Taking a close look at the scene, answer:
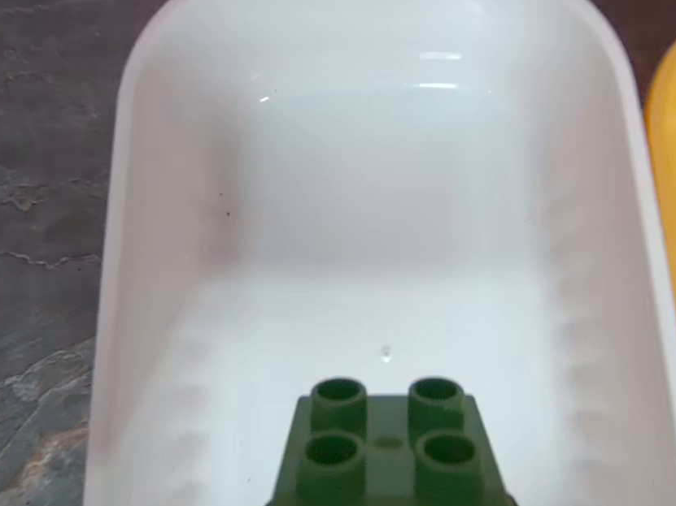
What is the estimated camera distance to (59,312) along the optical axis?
0.233m

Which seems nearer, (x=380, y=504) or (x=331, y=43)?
(x=380, y=504)

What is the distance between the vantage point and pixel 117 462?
161 millimetres

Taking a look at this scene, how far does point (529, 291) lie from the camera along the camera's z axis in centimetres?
21.4

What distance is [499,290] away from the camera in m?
0.217

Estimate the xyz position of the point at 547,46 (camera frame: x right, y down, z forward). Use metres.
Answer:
(0.075, -0.069, 0.186)

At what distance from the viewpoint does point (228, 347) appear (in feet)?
0.723

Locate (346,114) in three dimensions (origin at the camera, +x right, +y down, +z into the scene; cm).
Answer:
(0.5, -5.6, 23.2)

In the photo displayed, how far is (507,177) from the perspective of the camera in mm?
222

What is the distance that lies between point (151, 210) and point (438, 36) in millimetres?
119

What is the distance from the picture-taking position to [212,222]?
22.8 cm

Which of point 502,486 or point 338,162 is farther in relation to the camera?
point 338,162

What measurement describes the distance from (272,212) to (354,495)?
0.164 metres

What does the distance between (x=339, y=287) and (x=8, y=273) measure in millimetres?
134

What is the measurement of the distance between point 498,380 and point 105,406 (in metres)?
0.135

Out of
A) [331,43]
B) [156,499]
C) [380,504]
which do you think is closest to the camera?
[380,504]

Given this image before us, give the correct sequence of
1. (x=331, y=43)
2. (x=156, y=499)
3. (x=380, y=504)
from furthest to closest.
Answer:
1. (x=331, y=43)
2. (x=156, y=499)
3. (x=380, y=504)

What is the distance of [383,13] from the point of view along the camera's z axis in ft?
0.643

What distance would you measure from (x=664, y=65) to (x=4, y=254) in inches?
10.16

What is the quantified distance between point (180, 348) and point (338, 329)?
0.058 meters

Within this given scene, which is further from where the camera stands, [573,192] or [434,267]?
[434,267]

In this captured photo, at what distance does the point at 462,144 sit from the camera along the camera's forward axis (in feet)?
0.745

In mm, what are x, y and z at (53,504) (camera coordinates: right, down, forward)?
(-103, 86, 219)
